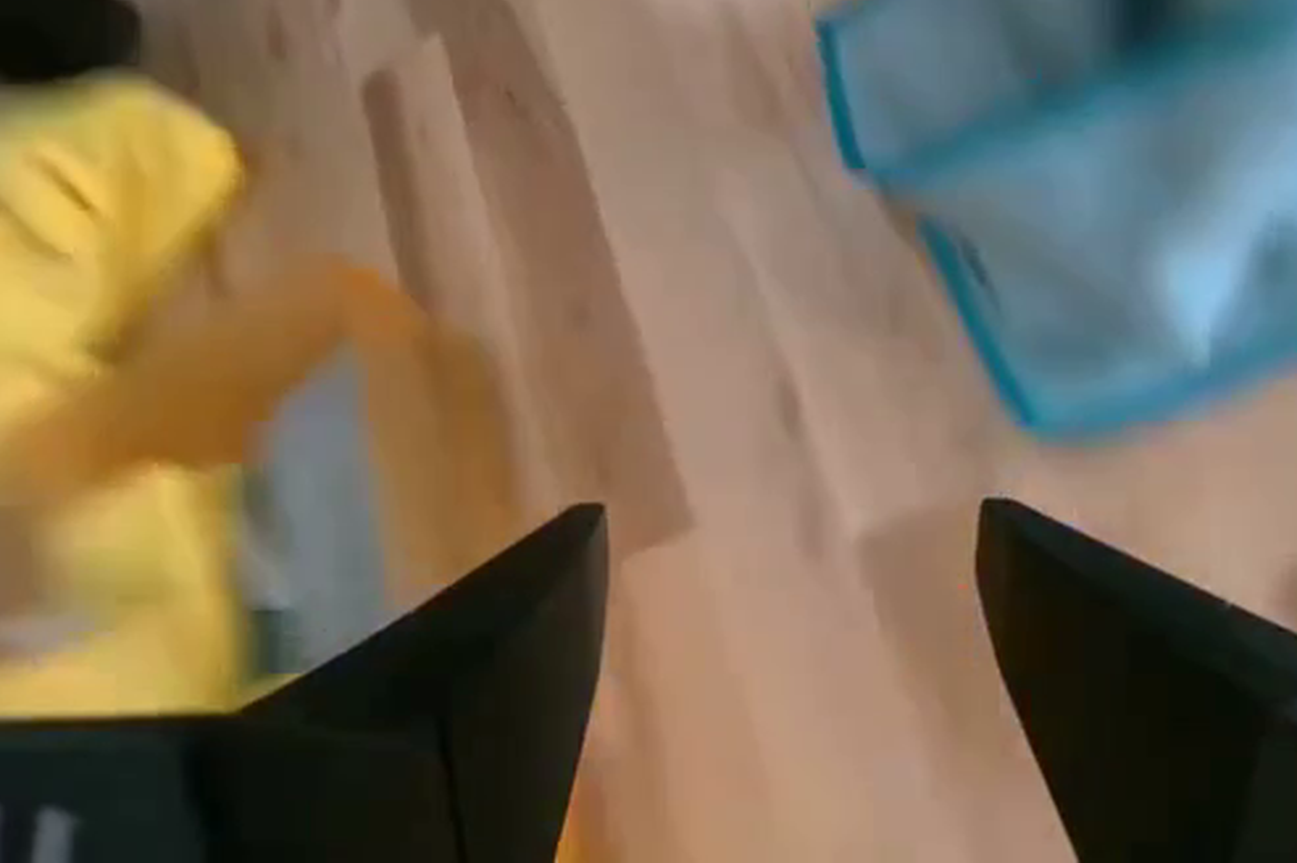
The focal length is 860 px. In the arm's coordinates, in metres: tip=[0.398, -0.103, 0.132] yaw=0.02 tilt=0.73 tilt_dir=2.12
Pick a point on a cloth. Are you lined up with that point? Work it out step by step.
Cloth: pixel (1193, 111)
Where the gripper would land if lowered vertically: (964, 578)
Offset right in the picture ≈ 0.069 m
Offset up in the picture ≈ 0.120 m
Picture right, in the arm's axes = (cos(yaw), sin(yaw)) = (cos(0.02), sin(0.02)) = (1.000, 0.020)
Picture up, in the arm's axes = (-sin(yaw), cos(yaw)) = (-0.020, 1.000)
Move = offset right · picture right + offset up · picture up = 0.069 · (1.000, 0.020) + 0.120 · (-0.020, 1.000) = (0.067, 0.121) m
Target = tip + move = (0.398, -0.103) + (0.067, 0.121) = (0.465, 0.018) m
Distance to move = √(0.067² + 0.121²) = 0.138 m
Lined up (within 0.02 m)? 0.138 ≥ 0.02, so no
